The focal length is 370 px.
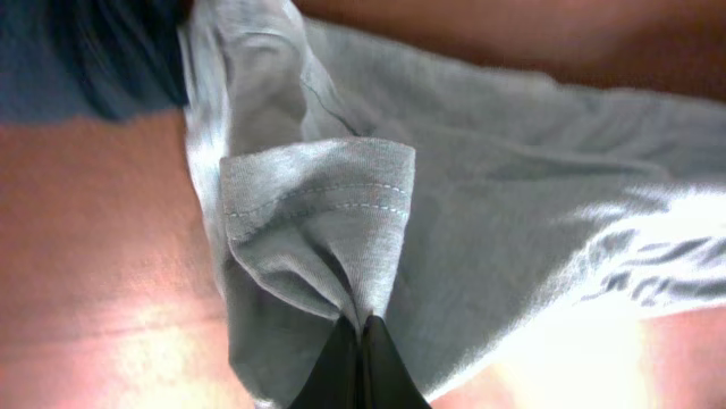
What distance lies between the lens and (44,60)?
0.478ft

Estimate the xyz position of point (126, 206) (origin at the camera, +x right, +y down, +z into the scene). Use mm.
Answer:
(-137, 0, 210)

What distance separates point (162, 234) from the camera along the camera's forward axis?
22.1 cm

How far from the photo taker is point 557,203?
23.4 cm

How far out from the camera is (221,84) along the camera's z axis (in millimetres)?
178

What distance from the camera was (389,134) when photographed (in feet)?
0.680

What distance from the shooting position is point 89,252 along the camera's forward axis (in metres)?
0.220

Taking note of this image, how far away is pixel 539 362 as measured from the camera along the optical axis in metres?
0.312

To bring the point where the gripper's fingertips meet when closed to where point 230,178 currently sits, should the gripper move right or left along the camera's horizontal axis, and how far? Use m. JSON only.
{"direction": "left", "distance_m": 0.041}

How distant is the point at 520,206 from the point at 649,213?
0.290ft

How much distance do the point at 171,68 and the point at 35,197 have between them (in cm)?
11.6

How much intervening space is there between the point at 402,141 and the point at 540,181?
95mm

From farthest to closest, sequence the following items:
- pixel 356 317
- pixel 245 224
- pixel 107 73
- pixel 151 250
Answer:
pixel 151 250 > pixel 107 73 > pixel 245 224 > pixel 356 317

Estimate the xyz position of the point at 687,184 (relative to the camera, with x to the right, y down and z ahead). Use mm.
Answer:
(213, -14, 240)

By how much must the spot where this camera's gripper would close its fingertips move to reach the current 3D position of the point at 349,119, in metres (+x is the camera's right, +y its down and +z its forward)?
(-0.007, -0.080, 0.106)

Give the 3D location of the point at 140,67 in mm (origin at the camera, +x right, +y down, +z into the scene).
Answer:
(-96, -59, 157)

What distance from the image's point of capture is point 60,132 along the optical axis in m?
0.189

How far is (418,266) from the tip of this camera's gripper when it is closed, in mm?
146

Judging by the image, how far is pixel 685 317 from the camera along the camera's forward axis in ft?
1.015

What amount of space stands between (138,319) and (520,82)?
283mm

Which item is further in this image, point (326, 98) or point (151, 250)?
point (151, 250)

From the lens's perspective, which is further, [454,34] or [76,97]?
[454,34]

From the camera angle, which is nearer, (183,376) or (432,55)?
(432,55)

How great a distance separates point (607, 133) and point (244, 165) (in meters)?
0.221

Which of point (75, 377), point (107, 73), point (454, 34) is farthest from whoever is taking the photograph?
point (75, 377)

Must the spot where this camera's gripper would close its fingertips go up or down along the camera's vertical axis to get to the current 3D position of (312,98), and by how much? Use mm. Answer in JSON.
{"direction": "up", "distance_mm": 89}

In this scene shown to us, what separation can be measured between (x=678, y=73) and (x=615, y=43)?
0.049 m
